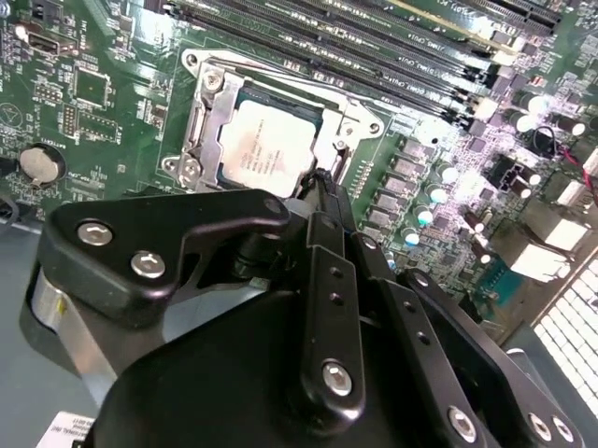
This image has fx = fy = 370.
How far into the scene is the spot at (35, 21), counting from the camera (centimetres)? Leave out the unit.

16.9

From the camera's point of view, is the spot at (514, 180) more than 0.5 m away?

No.

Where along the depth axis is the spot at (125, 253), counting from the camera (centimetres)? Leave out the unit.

7.3

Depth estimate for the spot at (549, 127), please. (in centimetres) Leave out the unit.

18.5

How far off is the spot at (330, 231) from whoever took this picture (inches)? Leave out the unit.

4.7

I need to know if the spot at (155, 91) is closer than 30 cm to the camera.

Yes.

